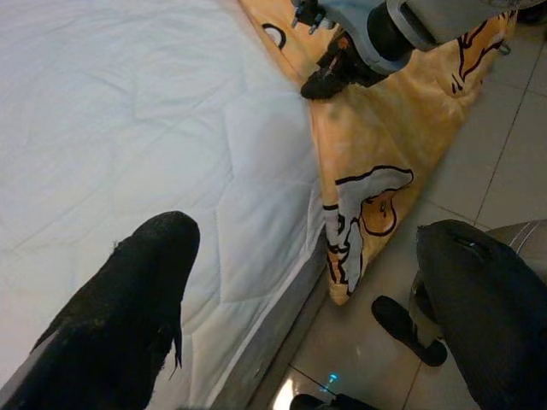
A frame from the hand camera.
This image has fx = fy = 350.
[INFO] the spot at pixel (410, 198) z distance from camera: 0.575 metres.
[INFO] the spot at pixel (174, 150) or the spot at pixel (407, 128) in front: The spot at pixel (174, 150).
[INFO] the spot at pixel (254, 327)–the spot at pixel (365, 191) distance: 0.218 metres.
[INFO] farther of the spot at pixel (269, 64) and the spot at pixel (473, 253): The spot at pixel (269, 64).
[INFO] range to the spot at pixel (365, 191): 0.445 metres.
[INFO] camera depth of the spot at pixel (254, 327): 0.342 metres.
